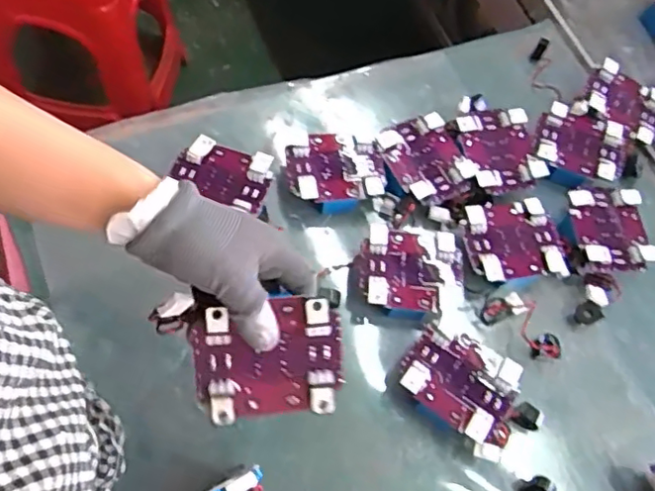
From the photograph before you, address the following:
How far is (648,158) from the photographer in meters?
0.708

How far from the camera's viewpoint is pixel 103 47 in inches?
46.32

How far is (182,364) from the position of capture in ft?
1.770

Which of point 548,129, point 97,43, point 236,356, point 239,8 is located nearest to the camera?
point 236,356

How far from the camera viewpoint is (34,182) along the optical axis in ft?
1.161

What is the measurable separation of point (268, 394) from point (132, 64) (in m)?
0.965

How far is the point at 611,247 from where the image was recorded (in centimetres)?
62.0

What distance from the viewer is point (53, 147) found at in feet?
1.157

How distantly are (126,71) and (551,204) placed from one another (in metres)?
0.899

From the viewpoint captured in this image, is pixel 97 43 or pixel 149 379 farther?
pixel 97 43

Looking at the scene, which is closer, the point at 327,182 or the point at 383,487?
the point at 383,487

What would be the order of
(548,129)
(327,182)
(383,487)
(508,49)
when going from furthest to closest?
1. (508,49)
2. (548,129)
3. (327,182)
4. (383,487)

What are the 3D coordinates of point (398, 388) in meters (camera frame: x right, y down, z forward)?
(0.066, 0.133, 0.558)

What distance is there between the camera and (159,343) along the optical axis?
1.800ft

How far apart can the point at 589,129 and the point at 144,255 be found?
0.522 m

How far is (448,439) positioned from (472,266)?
16.7 centimetres

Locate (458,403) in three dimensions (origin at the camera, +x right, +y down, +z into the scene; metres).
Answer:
(0.116, 0.140, 0.529)

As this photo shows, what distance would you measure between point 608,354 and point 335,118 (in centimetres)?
37.7

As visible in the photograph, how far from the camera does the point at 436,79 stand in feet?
2.396

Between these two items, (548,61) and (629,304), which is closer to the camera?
(629,304)

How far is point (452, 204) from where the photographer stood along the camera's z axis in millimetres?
632

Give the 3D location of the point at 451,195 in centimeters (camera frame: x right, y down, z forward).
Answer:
(13.1, -5.3, 63.0)

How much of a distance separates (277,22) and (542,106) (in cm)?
131.2
